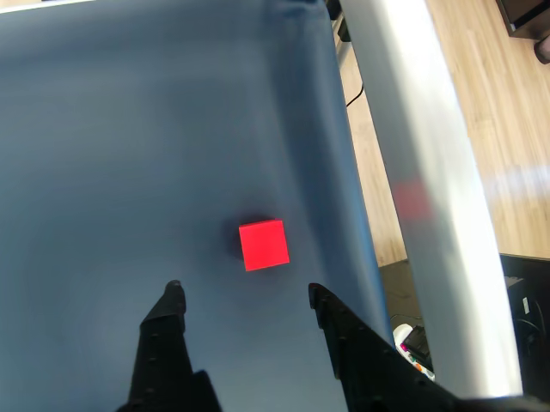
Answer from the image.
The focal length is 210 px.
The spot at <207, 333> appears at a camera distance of 0.189 m.
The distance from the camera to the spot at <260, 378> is 0.201 m.
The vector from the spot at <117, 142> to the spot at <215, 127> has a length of 0.079 m.
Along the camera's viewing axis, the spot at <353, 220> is 0.213 m out.
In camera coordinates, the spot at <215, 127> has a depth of 0.186 m.
